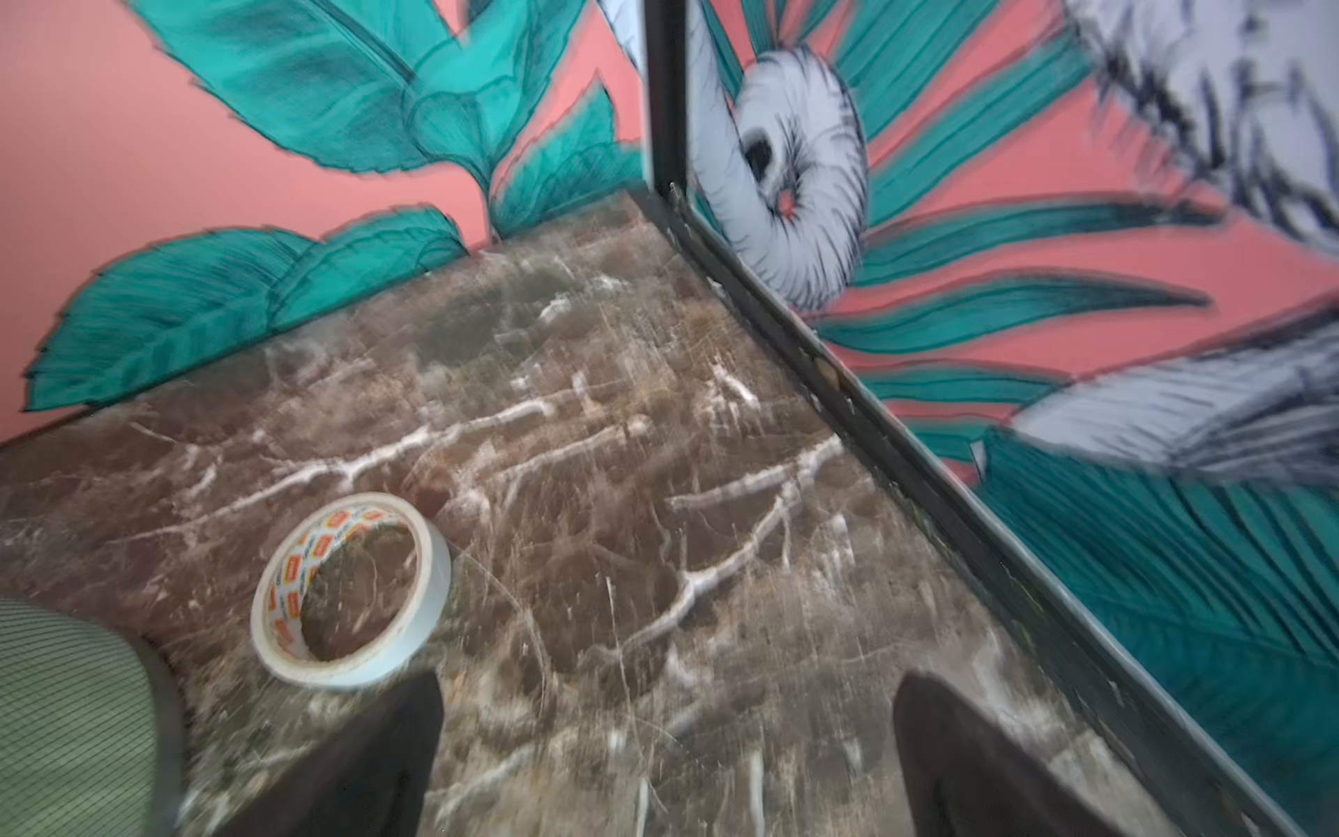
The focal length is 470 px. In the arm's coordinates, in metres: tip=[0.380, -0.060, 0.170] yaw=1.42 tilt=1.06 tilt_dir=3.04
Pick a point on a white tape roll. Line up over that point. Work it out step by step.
White tape roll: at (347, 586)
Going straight down, the gripper lands at: (689, 739)
Offset right in the image ≈ -0.192 m
Offset up in the image ≈ 0.071 m
Image right, in the arm's axes = (cos(yaw), sin(yaw)) = (cos(1.42), sin(1.42)) = (0.150, 0.989)
Image up, in the arm's axes = (-sin(yaw), cos(yaw)) = (-0.989, 0.150)
Move = offset right × image right + offset up × image up = -0.192 × (0.150, 0.989) + 0.071 × (-0.989, 0.150) = (-0.099, -0.179) m
Goal = tip + move = (0.380, -0.060) + (-0.099, -0.179) = (0.281, -0.239) m
Distance to move = √((-0.099)² + (-0.179)²) = 0.205 m
Lined up before the move (within 0.02 m)? 0.205 ≥ 0.02, so no
